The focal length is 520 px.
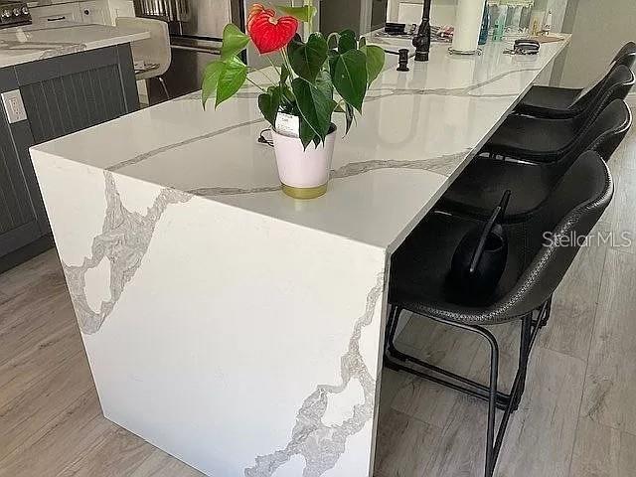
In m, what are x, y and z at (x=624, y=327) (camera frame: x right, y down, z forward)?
(1.26, 0.37, 2.14)

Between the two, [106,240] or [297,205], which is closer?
[297,205]

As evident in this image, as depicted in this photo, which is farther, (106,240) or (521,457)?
(521,457)

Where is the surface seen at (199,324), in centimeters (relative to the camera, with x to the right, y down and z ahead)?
(-28, 20, 122)

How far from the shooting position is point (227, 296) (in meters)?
1.14

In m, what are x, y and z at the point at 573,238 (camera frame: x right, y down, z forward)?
(0.52, 0.00, 1.06)

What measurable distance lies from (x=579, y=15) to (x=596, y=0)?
155 millimetres

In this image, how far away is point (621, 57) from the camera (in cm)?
217

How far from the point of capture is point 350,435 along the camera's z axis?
1.13m

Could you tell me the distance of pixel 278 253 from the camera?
100 cm

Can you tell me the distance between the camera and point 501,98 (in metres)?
1.77

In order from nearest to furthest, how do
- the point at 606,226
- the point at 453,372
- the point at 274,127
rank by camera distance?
the point at 274,127
the point at 453,372
the point at 606,226

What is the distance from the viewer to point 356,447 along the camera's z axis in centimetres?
113

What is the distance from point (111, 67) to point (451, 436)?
7.50 ft

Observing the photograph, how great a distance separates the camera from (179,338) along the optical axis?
129 centimetres

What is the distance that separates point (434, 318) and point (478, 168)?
923 mm

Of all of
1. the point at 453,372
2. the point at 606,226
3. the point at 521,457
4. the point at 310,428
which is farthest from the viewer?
the point at 606,226

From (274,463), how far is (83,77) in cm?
203

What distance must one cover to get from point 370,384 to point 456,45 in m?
1.88

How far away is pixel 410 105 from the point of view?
166cm

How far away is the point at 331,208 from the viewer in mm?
1002

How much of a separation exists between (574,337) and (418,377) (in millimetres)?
710

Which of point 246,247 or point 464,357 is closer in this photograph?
point 246,247
